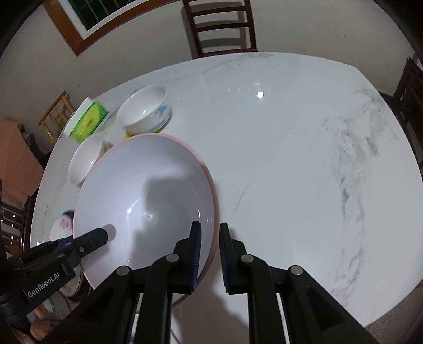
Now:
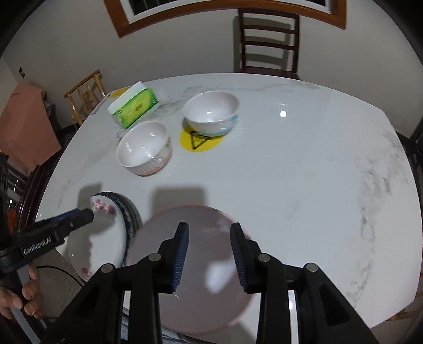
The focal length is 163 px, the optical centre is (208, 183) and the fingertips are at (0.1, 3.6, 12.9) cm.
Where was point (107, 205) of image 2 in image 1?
[69, 222]
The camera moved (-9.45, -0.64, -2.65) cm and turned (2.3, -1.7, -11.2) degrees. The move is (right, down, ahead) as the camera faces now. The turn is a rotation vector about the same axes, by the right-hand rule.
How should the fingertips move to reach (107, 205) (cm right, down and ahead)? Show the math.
Same point in image 1: (69, 222)
Lens distortion: too large to triangulate
Estimated depth ≈ 26.6 cm
Right of the camera ≈ -19.5 cm
Down from the camera ≈ 4.3 cm
Offset = (right, down, depth) - fingertips = (-19.5, 4.3, 26.6) - (0.1, 3.6, 12.9) = (-19.6, 0.7, 13.7) cm
If I closed now, would that point be between the fingertips? no
